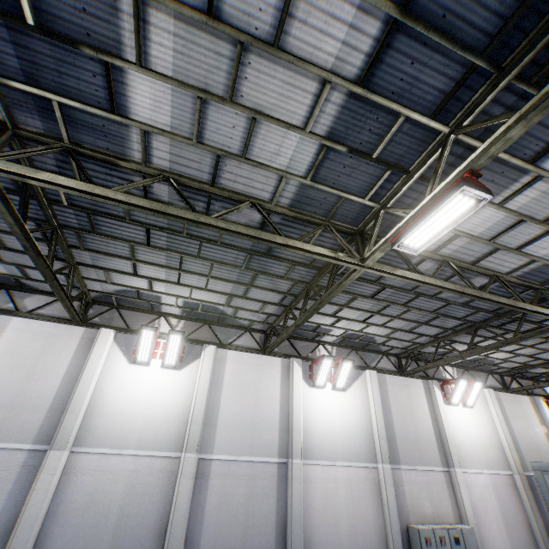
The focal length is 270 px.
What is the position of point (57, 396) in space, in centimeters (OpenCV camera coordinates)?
(-735, 415, 931)

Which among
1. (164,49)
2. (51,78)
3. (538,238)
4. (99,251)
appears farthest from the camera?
(99,251)

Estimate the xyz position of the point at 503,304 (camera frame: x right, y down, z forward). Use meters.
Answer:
(6.40, 0.85, 7.65)

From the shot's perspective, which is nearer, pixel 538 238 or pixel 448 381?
pixel 538 238

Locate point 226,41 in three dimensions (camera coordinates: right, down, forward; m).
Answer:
(-0.71, -3.39, 4.00)

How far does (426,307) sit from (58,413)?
13.4 metres

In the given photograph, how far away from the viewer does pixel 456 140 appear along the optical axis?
5.04 m

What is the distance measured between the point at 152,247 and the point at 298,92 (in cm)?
576

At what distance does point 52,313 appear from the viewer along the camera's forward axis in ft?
34.7

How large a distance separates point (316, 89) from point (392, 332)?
35.7ft

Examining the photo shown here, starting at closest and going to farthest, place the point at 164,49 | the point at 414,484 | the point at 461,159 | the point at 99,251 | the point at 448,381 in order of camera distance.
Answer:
the point at 164,49 < the point at 461,159 < the point at 99,251 < the point at 414,484 < the point at 448,381

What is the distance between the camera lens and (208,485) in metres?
9.44

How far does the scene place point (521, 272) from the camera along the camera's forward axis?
27.2ft

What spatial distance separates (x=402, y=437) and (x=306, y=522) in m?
5.75

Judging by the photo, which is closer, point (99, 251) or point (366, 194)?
point (366, 194)

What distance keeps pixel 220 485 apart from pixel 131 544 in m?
2.82

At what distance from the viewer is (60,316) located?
10.6 metres

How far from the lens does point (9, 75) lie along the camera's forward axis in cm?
451

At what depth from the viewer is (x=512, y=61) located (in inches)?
156

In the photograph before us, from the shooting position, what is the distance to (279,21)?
3783 millimetres

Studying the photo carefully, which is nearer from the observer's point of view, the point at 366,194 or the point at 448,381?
the point at 366,194

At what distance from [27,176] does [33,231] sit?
2294 millimetres

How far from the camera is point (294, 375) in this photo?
12.2 meters
